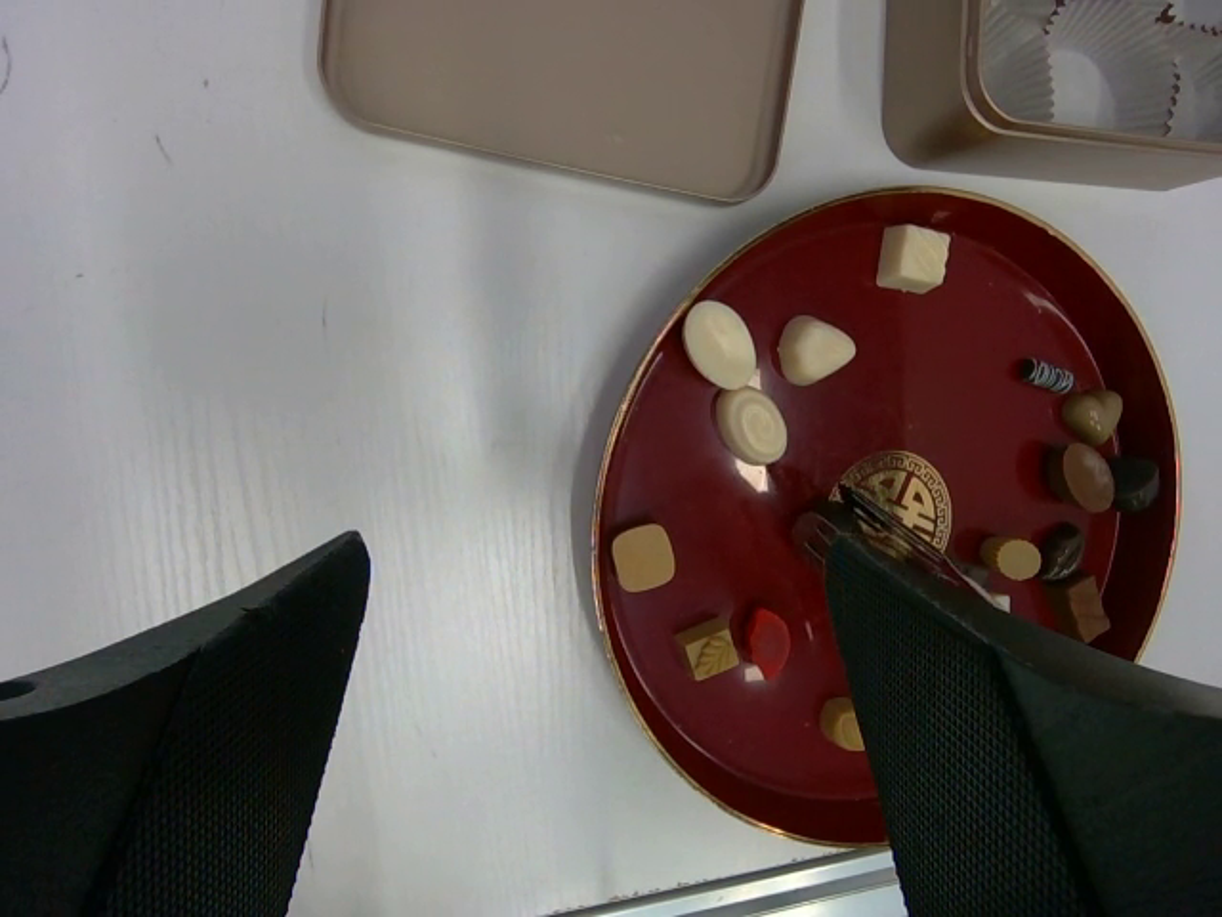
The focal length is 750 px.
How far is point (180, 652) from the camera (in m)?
0.09
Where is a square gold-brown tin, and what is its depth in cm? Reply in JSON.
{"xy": [930, 106], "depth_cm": 30.7}
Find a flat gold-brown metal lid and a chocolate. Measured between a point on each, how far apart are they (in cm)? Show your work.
Flat gold-brown metal lid: pixel (564, 85), depth ≈ 30.1 cm
Chocolate: pixel (720, 344), depth ≈ 31.1 cm
Offset in the image plane ≈ 12.2 cm
Depth offset = 31.1 - 30.1 = 1.0 cm
Total distance = √(offset in the image plane² + depth offset²) = √(12.2² + 1.0²) = 12.2 cm
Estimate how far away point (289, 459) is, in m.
0.29
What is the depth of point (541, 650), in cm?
32.6
